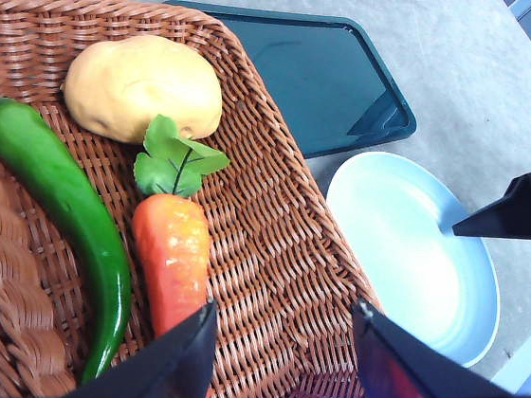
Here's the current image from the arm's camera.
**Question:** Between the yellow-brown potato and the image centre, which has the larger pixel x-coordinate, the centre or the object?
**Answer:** the centre

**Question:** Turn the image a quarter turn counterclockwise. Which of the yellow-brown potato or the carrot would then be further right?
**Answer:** the carrot

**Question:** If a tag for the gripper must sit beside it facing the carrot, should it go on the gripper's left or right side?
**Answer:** left

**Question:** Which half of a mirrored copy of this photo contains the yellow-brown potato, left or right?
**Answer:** right

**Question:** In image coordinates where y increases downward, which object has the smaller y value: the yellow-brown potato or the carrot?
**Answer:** the yellow-brown potato

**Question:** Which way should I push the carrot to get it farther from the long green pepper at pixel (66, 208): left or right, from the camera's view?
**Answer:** right

